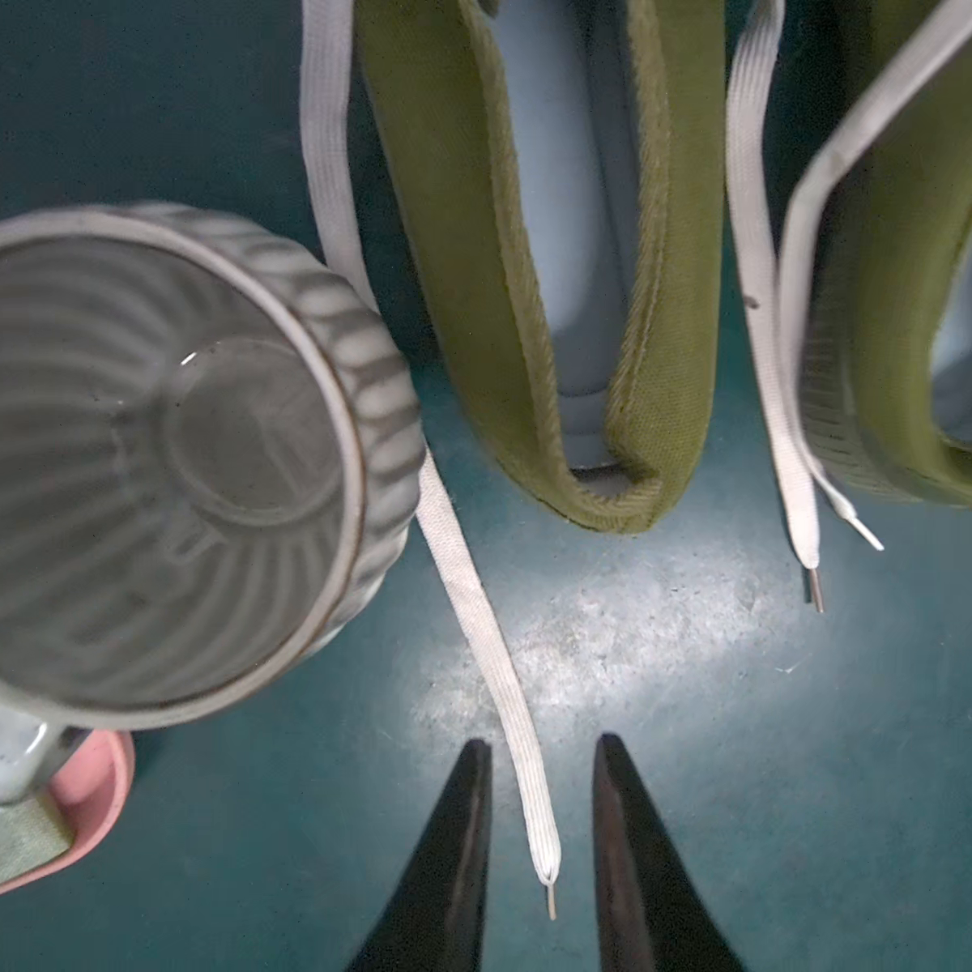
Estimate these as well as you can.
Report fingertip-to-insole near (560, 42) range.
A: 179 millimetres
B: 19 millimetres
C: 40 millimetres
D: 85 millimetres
A
